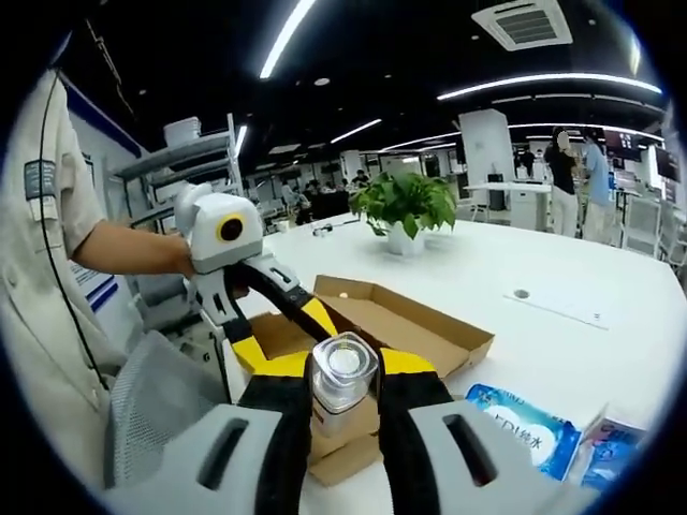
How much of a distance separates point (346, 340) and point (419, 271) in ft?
1.873

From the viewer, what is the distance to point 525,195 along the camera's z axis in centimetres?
216.6

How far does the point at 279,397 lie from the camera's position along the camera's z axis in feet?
0.218

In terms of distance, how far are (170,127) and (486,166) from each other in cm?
605.7

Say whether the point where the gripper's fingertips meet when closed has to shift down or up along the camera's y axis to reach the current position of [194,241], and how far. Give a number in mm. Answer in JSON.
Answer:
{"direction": "up", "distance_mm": 66}

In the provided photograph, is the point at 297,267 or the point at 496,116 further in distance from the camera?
the point at 496,116

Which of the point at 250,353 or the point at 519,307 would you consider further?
the point at 519,307

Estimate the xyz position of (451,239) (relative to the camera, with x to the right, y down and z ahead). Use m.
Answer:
(0.432, -0.056, 0.848)

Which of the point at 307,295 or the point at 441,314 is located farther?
the point at 441,314

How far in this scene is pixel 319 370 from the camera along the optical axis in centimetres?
9.9

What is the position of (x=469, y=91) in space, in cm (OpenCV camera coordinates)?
(226.1, -293.7, 285.0)

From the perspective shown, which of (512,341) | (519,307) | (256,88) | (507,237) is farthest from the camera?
(256,88)

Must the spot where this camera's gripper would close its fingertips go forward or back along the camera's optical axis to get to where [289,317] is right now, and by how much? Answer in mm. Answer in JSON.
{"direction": "forward", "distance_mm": 76}

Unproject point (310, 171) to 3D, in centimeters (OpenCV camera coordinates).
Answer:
(-96.8, -234.1, 608.9)

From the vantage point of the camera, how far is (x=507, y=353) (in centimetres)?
27.4

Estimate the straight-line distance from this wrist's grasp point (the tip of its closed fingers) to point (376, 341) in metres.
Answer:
0.160

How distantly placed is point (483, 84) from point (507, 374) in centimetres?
439.7

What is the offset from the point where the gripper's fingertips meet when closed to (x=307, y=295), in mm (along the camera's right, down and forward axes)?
(-47, -15, 83)

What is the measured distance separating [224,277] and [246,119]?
444.3cm

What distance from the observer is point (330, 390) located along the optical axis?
96mm

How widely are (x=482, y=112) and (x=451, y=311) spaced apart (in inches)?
233.50

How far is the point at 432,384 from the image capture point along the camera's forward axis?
0.072 m

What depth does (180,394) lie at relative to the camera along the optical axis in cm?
21.4

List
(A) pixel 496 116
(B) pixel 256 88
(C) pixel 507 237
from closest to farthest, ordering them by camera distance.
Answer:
(C) pixel 507 237 < (B) pixel 256 88 < (A) pixel 496 116

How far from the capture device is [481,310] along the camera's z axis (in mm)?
401

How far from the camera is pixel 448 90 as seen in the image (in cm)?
314.8

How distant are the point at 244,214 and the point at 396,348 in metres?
0.226
